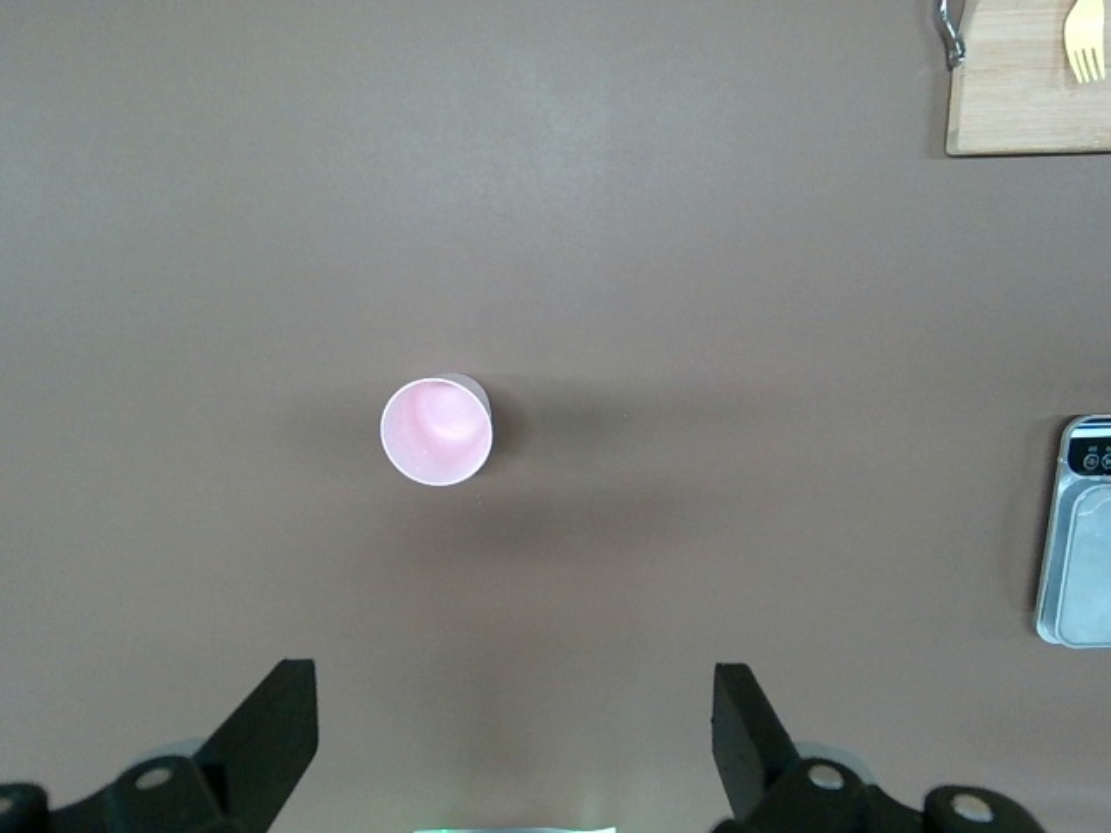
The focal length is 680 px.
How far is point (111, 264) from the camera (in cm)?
50.6
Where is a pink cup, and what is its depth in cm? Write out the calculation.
Position in the image: (436, 432)
Endpoints: (380, 439), (492, 425)
Span in pixels = sqrt((492 - 380)**2 + (439 - 425)**2) = 113 px
Physical span ~ 8.4 cm
Depth = focal length * physical span / span in pixels = 680 * 8.4 / 113 = 50.5 cm
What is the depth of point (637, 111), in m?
0.48
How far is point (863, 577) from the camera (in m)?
0.58
